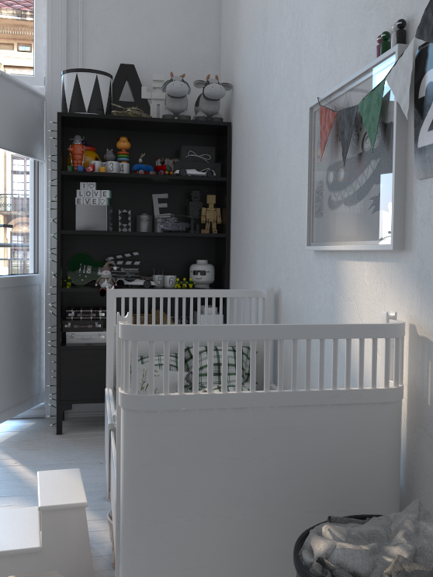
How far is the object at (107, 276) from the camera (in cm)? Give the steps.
Edges: (112, 261), (100, 295)
Real span ~ 19.0 cm
Span in the image = sqrt((112 - 100)**2 + (295 - 261)**2) = 36 px
Focal length ~ 690 px
Depth = focal length * real span / span in the image = 690 * 19.0 / 36 = 364.2 cm
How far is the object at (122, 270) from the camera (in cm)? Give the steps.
Edges: (105, 264), (140, 263)
Real span ~ 19.7 cm
Span in the image = sqrt((140 - 105)**2 + (264 - 263)**2) = 35 px
Depth = focal length * real span / span in the image = 690 * 19.7 / 35 = 388.4 cm
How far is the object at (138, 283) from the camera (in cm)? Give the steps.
Edges: (116, 282), (154, 282)
Real span ~ 20.9 cm
Span in the image = 154 - 116 = 38 px
Depth = focal length * real span / span in the image = 690 * 20.9 / 38 = 379.5 cm
